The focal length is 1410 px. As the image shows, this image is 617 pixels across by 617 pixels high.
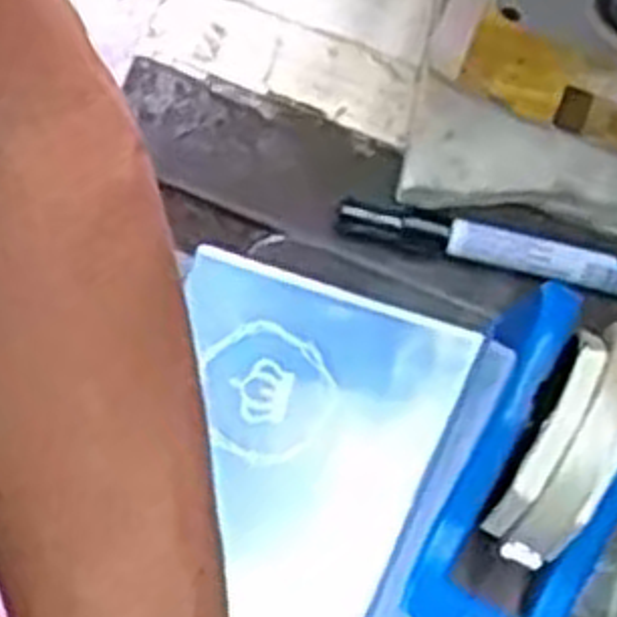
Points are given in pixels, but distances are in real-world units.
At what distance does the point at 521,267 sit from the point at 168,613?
0.266 meters

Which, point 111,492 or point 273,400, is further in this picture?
point 273,400

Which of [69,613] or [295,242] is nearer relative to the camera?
[69,613]

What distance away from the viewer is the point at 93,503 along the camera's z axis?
352 millimetres

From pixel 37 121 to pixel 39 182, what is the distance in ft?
0.048

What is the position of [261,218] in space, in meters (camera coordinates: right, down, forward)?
(-0.020, -0.038, 0.588)

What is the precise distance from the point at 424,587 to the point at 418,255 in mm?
158

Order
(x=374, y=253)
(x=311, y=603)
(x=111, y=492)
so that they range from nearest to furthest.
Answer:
(x=111, y=492), (x=311, y=603), (x=374, y=253)

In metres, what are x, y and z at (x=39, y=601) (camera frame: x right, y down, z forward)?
(-0.069, 0.075, 0.360)

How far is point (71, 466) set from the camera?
349 millimetres

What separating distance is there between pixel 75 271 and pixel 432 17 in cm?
31.4

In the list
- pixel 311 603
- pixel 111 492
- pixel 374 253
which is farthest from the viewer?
pixel 374 253

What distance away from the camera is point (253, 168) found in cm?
59.2

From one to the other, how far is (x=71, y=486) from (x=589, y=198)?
1.019ft

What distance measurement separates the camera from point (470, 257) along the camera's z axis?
578 millimetres

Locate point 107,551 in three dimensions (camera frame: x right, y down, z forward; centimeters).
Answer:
(-5.1, 6.1, 35.4)

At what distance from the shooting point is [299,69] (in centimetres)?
61.4

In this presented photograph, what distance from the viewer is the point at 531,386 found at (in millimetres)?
485

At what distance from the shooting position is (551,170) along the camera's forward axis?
0.586 metres

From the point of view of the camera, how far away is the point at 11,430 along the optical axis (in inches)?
13.80

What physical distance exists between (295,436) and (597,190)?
163mm

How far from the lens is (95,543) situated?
0.354 metres
